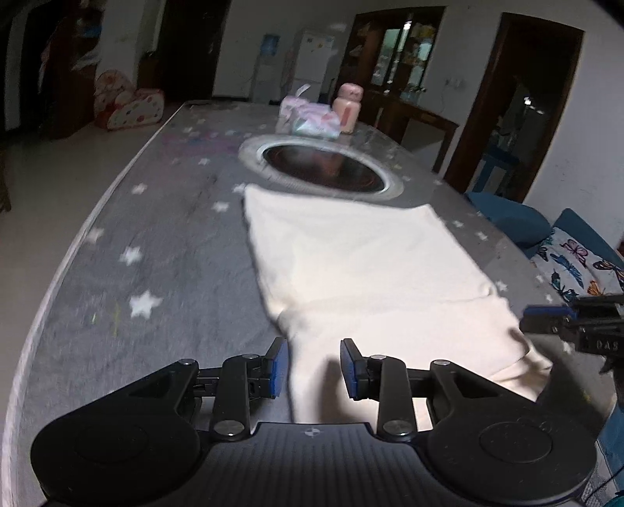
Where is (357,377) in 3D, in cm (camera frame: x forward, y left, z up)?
(10.7, -1.7, -4.0)

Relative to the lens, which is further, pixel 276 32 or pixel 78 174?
pixel 276 32

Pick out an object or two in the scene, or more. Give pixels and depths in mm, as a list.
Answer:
- worktop (156, 242): 252 mm
- cream garment (363, 273): 278 mm

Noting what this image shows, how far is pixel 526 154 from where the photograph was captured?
2.798 m

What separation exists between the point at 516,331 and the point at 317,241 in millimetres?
234

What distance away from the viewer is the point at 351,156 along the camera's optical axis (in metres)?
0.619

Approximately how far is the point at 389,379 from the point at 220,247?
0.731 feet

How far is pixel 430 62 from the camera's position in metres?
2.290

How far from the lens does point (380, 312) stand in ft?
0.731

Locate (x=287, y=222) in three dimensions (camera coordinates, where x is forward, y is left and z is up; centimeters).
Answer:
(30.9, 2.9, 5.5)

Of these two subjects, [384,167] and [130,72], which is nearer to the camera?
[384,167]

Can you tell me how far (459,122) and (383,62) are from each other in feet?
7.727

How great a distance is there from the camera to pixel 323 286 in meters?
0.248

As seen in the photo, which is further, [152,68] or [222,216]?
[152,68]

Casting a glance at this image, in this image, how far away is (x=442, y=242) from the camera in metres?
0.371

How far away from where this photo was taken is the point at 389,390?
0.078m

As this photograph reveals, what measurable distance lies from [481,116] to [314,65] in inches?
110.85

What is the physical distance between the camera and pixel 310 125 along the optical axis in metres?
0.644
